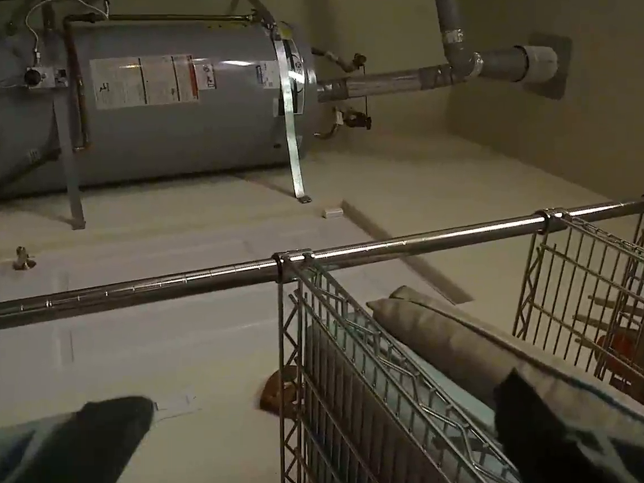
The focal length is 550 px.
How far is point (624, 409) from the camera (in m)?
0.41
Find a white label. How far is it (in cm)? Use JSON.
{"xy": [131, 81], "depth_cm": 193.7}
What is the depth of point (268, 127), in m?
2.23
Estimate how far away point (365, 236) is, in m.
1.93
